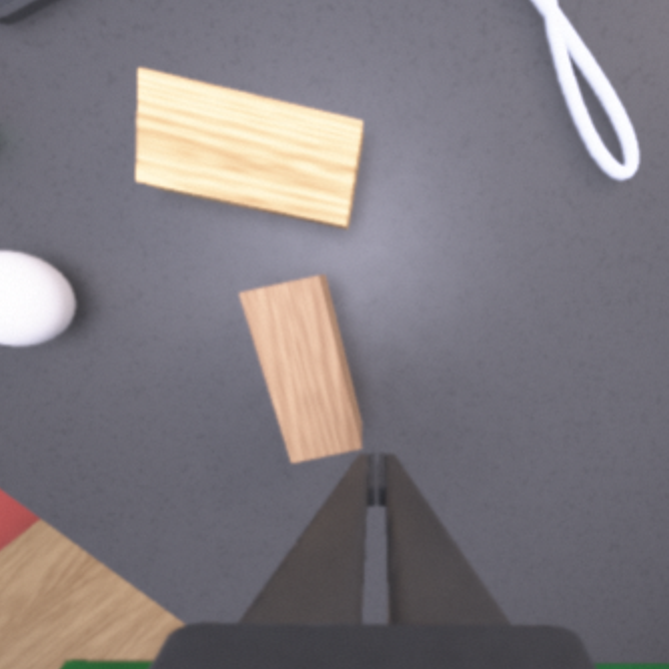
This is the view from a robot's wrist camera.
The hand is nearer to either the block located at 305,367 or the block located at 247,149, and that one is the block located at 305,367.
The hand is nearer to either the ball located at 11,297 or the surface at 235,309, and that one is the surface at 235,309.
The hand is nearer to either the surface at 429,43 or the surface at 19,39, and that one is the surface at 429,43.
